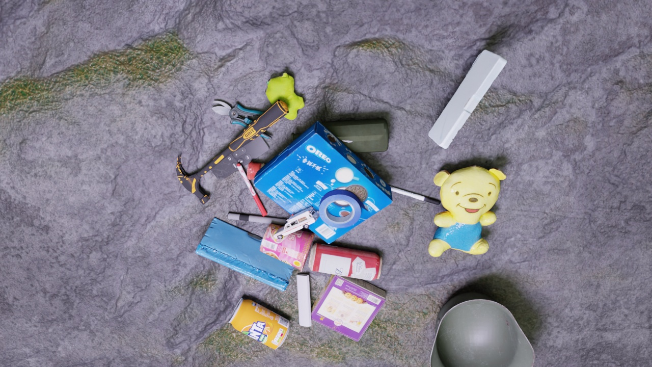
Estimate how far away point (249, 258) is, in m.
1.082
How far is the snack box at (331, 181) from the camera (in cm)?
101.2
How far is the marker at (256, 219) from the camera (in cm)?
111.7
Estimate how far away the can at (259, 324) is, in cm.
118.0
